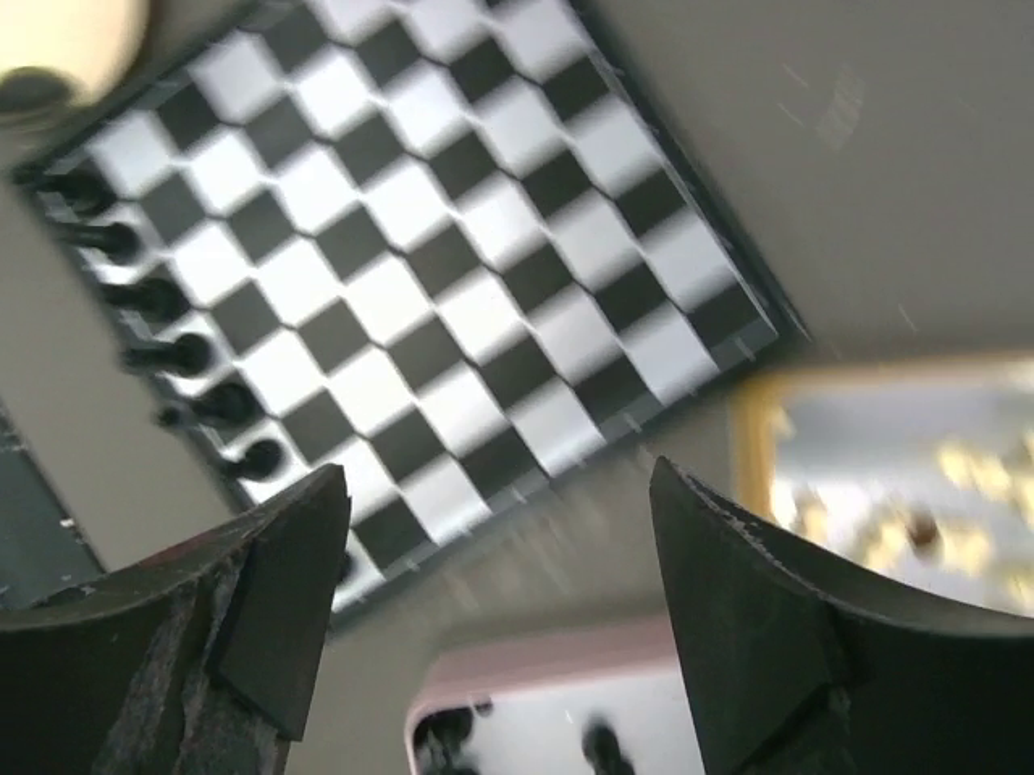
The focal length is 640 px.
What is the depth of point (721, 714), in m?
0.103
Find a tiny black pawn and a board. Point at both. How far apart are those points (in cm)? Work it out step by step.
Tiny black pawn: at (155, 297), depth ≈ 33.6 cm
Board: at (428, 226), depth ≈ 33.4 cm
Gap in the image plane ≈ 15.1 cm
Depth gap = 33.6 − 33.4 = 0.2 cm
Total distance = √(gap in the image plane² + depth gap²) = √(15.1² + 0.2²) = 15.1 cm
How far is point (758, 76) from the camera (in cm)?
34.3
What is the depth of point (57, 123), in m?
0.347
